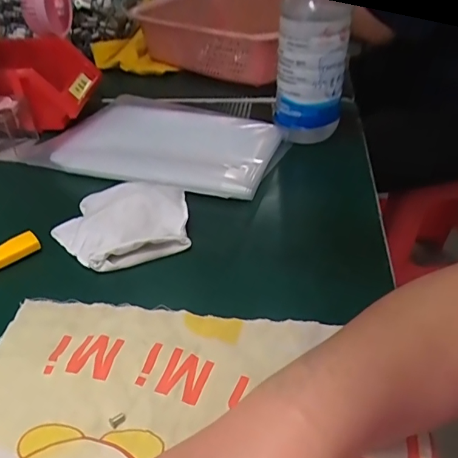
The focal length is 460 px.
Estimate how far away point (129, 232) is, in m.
0.389
